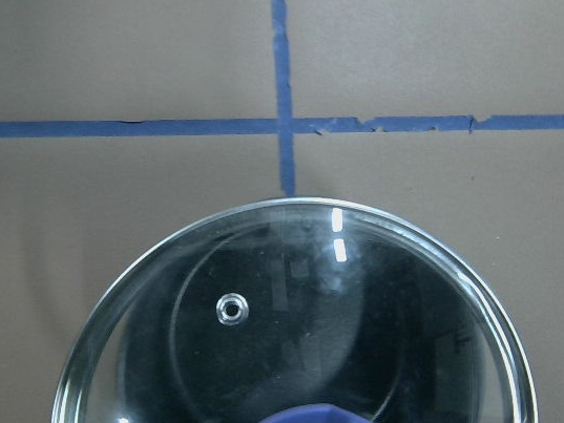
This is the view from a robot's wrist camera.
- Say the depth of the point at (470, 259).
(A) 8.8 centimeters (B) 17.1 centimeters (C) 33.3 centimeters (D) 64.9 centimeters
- (C) 33.3 centimeters
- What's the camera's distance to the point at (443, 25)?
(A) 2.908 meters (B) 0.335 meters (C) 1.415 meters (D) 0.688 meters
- (B) 0.335 meters
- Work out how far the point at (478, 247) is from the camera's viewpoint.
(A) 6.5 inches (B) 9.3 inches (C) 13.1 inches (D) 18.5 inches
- (C) 13.1 inches
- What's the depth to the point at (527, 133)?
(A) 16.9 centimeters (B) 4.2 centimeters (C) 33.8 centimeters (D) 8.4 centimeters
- (C) 33.8 centimeters
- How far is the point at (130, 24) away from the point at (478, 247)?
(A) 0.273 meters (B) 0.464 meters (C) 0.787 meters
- (A) 0.273 meters
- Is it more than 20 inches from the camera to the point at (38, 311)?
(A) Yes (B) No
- (B) No
